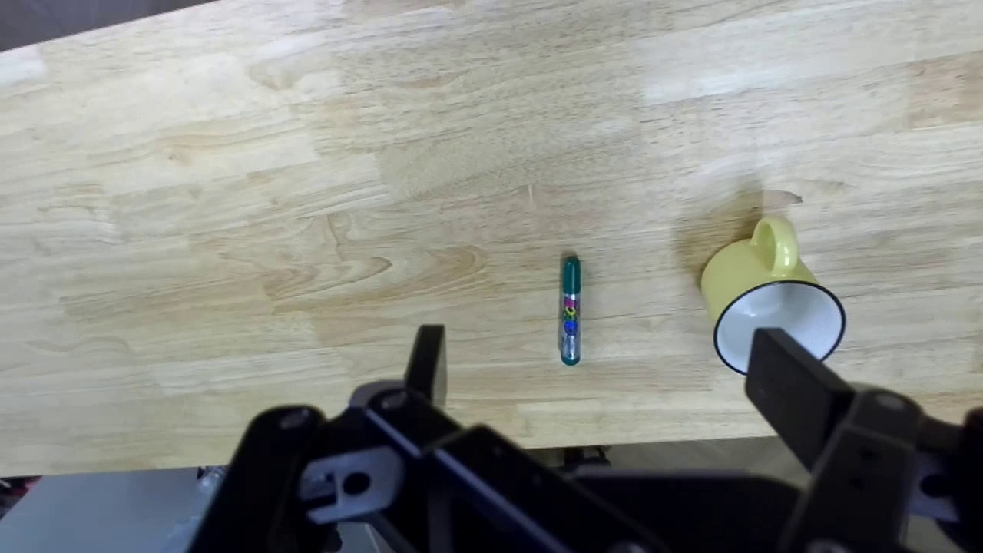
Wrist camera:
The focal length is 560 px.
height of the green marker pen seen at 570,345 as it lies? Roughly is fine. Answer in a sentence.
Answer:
I'd say 0.02 meters.
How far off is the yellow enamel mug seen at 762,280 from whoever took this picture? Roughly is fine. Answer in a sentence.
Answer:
I'd say 0.43 meters.
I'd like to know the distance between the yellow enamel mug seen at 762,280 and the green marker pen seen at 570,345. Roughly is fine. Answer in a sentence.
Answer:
I'd say 0.19 meters.
